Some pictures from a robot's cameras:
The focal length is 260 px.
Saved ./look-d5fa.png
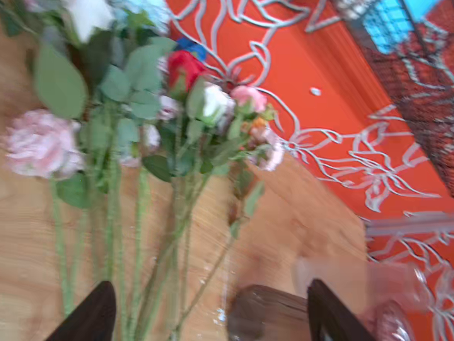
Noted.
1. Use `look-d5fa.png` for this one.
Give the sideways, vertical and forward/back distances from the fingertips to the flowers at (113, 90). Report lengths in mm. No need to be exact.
100 mm left, 11 mm up, 216 mm forward.
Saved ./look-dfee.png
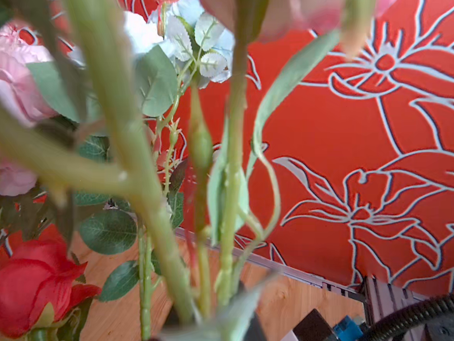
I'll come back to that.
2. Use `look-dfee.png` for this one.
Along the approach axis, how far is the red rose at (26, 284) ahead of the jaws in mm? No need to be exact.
Around 56 mm.
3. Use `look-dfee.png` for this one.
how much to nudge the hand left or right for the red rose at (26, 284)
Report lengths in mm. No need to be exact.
121 mm left.
